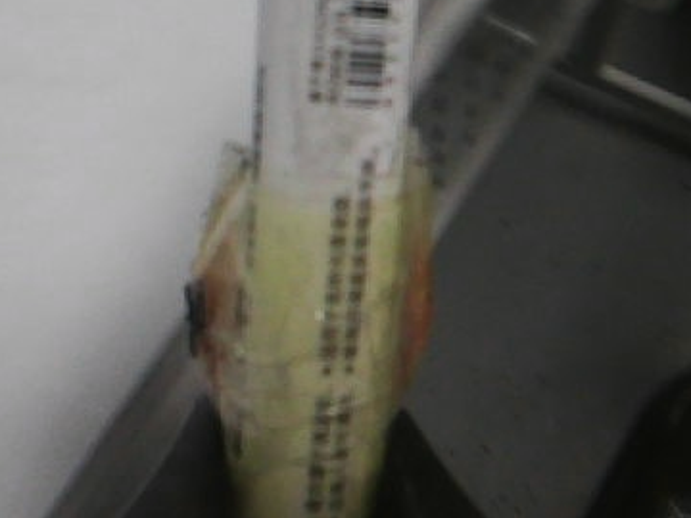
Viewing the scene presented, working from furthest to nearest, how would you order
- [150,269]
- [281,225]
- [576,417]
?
[576,417], [150,269], [281,225]

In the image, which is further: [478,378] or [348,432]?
[478,378]

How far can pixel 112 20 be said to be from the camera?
218 mm

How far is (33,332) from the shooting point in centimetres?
22.3

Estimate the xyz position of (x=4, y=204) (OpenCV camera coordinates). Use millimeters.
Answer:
(-78, -12, 212)

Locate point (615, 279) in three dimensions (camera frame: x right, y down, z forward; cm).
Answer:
(30.1, 2.2, 108.0)

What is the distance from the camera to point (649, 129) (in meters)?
1.119

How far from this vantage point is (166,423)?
0.797ft

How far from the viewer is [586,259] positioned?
108.8cm

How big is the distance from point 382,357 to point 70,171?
0.475 ft

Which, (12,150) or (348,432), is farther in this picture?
(12,150)

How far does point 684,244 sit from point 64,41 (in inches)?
38.46

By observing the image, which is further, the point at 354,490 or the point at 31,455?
the point at 31,455

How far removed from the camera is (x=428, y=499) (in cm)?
9.1

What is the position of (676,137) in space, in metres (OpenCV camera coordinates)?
(0.384, -0.143, 1.119)

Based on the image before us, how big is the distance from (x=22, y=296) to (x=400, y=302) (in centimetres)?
14.7

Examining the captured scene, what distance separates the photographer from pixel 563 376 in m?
1.059

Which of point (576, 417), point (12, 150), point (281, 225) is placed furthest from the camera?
point (576, 417)

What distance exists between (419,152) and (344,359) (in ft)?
0.074

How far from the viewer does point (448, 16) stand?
0.897 ft

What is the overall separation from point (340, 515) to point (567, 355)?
0.998 m

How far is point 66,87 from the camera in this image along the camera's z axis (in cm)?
21.5
